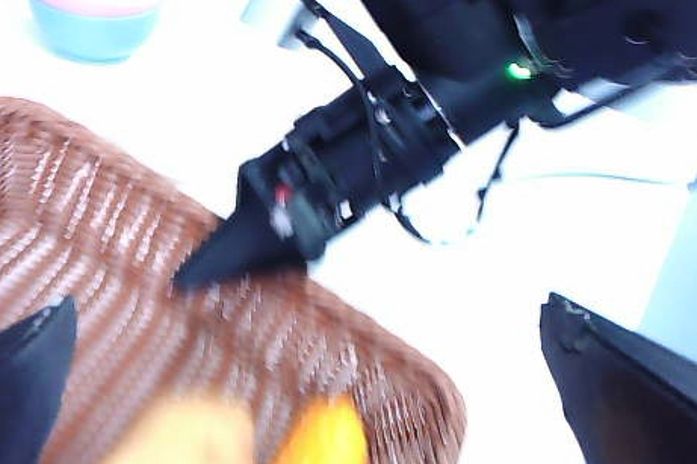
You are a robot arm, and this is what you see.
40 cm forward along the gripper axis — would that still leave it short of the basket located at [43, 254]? No
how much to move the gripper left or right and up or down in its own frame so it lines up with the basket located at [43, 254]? Left: 16.9 cm, down: 12.5 cm
